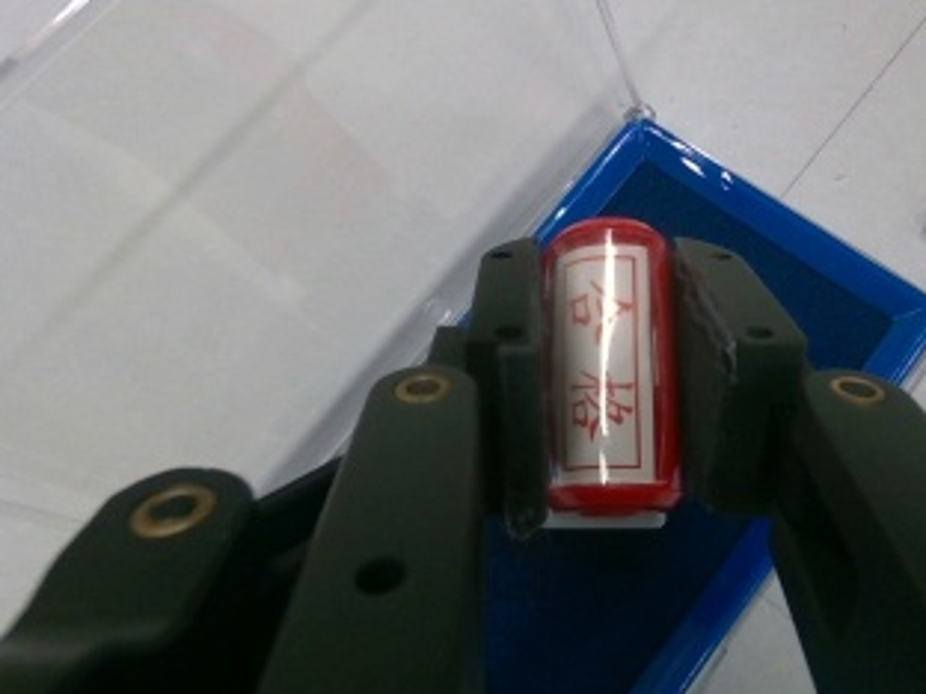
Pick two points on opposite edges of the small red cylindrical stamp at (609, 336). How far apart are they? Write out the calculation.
Physical span ≈ 4.8 cm
Edge pixels: (606, 220), (615, 513)
Apparent span = sqrt((615 - 606)^2 + (513 - 220)^2) = 293 px
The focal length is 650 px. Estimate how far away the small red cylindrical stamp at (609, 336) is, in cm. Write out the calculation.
Distance = focal length * physical span / apparent span = 650 * 4.8 / 293 = 10.6 cm
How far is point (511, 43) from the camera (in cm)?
18.1
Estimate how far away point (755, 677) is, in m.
0.133
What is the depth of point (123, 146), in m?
0.182
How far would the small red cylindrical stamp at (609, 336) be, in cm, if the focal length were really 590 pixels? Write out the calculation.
Distance = focal length * physical span / apparent span = 590 * 4.8 / 293 = 9.7 cm
